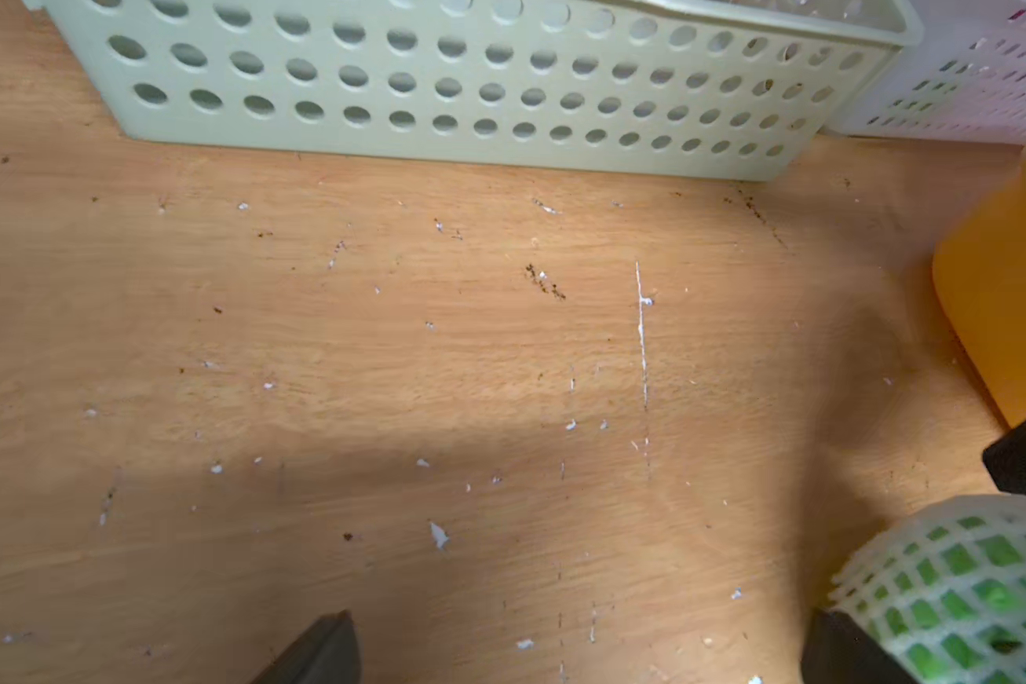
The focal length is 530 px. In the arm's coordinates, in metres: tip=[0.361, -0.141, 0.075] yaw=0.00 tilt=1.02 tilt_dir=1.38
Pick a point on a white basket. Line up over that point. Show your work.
White basket: pixel (278, 7)
Spot straight below the gripper: (501, 650)
Offset right in the image ≈ -0.084 m
Offset up in the image ≈ 0.143 m
Image right, in the arm's axes = (cos(yaw), sin(yaw)) = (cos(0.00), sin(0.00)) = (1.000, 0.000)
Image up, in the arm's axes = (-sin(yaw), cos(yaw)) = (0.000, 1.000)
Move = offset right × image right + offset up × image up = -0.084 × (1.000, 0.000) + 0.143 × (0.000, 1.000) = (-0.084, 0.143) m
Goal = tip + move = (0.361, -0.141) + (-0.084, 0.143) = (0.277, 0.002) m
Distance to move = √((-0.084)² + 0.143²) = 0.166 m
Lined up before moving (within 0.02 m)? 0.166 ≥ 0.02, so no
